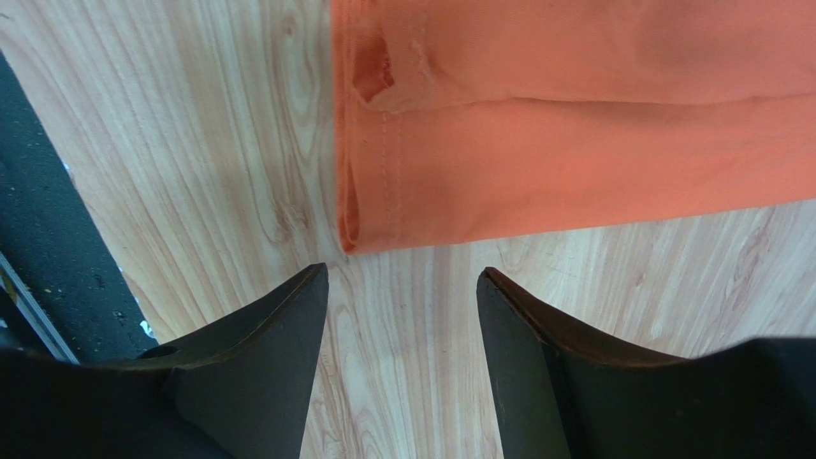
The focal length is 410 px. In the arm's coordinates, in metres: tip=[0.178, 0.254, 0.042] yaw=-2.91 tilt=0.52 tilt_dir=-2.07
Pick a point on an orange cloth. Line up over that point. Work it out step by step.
Orange cloth: at (542, 115)
Going straight down, the gripper lands at: (382, 246)
Error right in the image ≈ 0.070 m
Error up in the image ≈ 0.047 m
Image right, in the arm's axes = (cos(yaw), sin(yaw)) = (cos(-2.91), sin(-2.91)) = (-0.973, -0.230)
Image up, in the arm's axes = (-sin(yaw), cos(yaw)) = (0.230, -0.973)
Move = error right · image right + error up · image up = 0.070 · (-0.973, -0.230) + 0.047 · (0.230, -0.973) = (-0.057, -0.062) m
Goal = tip + move = (0.178, 0.254) + (-0.057, -0.062) = (0.121, 0.192) m
Distance to move = √((-0.057)² + (-0.062)²) = 0.084 m
Already lined up (within 0.02 m)? 0.084 ≥ 0.02, so no
